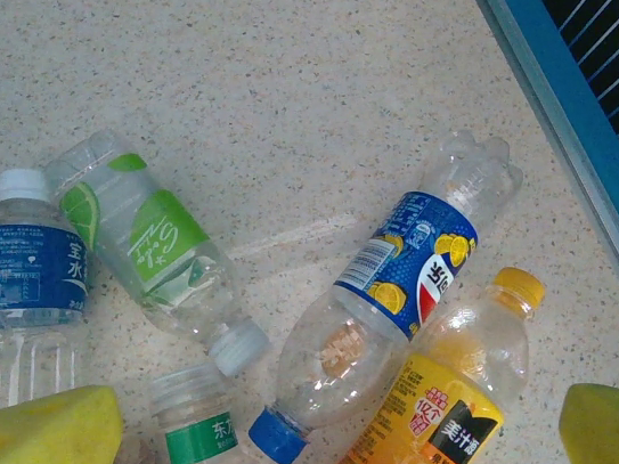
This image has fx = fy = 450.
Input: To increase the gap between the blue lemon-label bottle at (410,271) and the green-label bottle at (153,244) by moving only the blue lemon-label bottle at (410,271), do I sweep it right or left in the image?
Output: right
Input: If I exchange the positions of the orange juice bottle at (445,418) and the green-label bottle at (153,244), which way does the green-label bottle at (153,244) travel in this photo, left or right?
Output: right
